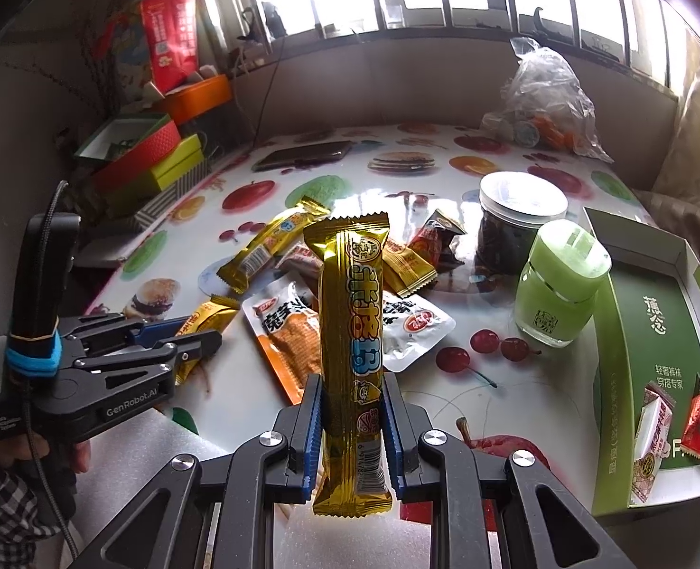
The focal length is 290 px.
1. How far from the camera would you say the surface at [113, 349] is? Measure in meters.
Approx. 0.160 m
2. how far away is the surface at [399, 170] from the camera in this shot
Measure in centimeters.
Approx. 36.5 cm
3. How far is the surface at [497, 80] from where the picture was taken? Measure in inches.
Approx. 16.8 in
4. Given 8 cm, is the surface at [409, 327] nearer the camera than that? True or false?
False
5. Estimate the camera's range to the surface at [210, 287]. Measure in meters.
Approx. 0.260 m
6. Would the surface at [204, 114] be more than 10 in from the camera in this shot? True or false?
True
